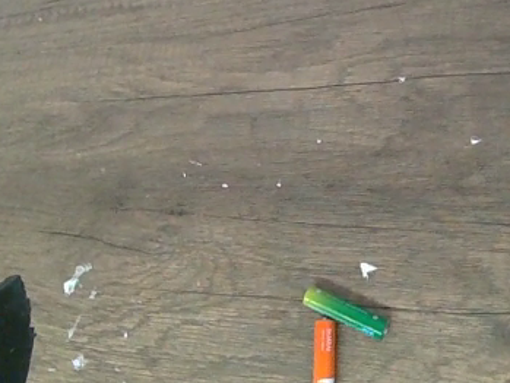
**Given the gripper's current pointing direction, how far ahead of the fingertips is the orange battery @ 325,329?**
5.3 inches

